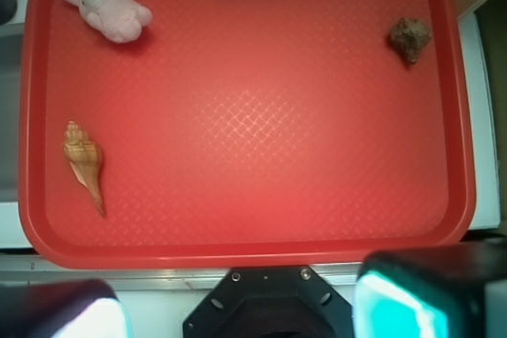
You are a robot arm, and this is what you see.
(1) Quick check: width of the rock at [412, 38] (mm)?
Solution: 36
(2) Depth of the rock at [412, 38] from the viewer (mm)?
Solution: 280
